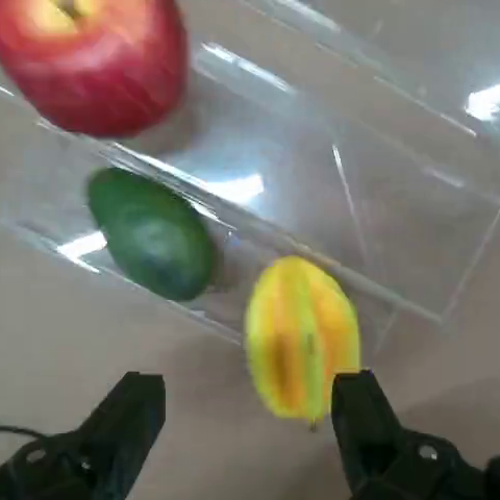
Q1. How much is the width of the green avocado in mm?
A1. about 55 mm

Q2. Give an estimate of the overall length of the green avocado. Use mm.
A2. about 94 mm

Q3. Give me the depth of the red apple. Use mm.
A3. about 147 mm

